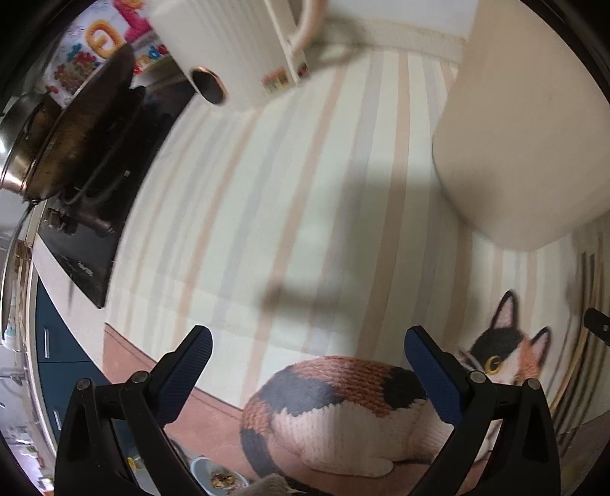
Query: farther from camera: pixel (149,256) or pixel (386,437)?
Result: The more distant is pixel (149,256).
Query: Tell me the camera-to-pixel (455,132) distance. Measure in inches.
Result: 5.0 inches or so.
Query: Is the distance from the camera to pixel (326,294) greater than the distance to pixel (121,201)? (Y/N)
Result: N
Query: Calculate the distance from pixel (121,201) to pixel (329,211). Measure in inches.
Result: 11.4 inches
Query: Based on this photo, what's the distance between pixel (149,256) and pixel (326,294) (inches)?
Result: About 7.7 inches, straight-line.
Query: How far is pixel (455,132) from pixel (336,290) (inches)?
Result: Straight line: 5.9 inches.
